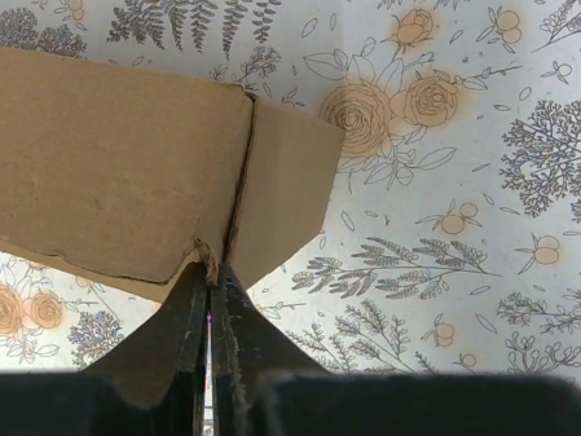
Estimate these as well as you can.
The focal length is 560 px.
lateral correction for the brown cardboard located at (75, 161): 0.04 m left.
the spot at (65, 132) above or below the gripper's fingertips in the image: Above.
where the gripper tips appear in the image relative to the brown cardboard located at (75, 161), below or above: Below.
